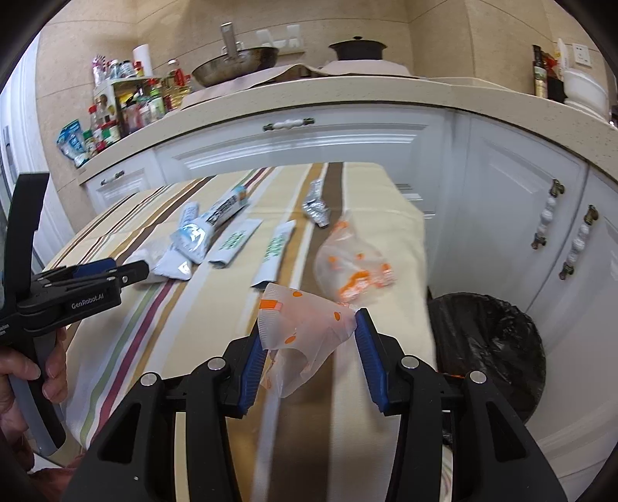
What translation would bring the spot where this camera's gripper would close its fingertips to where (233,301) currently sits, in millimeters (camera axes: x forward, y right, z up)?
(51, -64, 3)

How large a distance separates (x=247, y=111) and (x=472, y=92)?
500mm

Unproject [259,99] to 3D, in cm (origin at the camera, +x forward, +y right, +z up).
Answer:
(43.3, -11.7, 35.7)

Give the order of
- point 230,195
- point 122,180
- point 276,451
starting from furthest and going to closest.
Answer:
point 122,180 > point 230,195 > point 276,451

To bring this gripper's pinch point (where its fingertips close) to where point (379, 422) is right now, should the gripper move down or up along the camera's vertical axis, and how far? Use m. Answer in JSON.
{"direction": "down", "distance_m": 0.048}

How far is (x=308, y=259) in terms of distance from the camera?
211mm

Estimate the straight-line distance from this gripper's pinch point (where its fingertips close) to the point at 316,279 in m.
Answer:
0.064

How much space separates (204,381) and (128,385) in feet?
0.418

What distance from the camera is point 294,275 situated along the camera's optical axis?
19.7cm

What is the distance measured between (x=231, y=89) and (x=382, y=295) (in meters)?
0.636

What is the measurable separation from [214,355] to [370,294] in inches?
4.68

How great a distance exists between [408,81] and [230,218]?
47.9 cm

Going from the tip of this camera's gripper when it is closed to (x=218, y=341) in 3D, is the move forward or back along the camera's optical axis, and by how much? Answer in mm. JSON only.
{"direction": "forward", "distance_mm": 22}

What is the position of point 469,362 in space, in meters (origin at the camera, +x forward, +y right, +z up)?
(0.322, 0.277, -0.181)

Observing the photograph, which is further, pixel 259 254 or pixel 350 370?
pixel 259 254

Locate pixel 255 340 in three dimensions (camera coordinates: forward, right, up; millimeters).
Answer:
(94, -24, -34)

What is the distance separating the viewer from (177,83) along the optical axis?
0.621 m

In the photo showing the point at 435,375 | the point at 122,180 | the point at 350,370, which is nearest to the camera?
the point at 435,375

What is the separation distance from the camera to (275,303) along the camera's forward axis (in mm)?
106

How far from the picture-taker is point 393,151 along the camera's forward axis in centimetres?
52.2

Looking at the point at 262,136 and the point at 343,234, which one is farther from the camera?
the point at 262,136

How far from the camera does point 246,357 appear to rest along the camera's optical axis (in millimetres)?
85

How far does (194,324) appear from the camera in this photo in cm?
16.5

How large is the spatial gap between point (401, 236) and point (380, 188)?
0.125 m

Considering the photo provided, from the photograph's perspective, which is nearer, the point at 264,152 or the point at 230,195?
the point at 230,195

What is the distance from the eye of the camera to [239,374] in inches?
2.96

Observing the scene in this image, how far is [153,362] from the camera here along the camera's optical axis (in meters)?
0.137
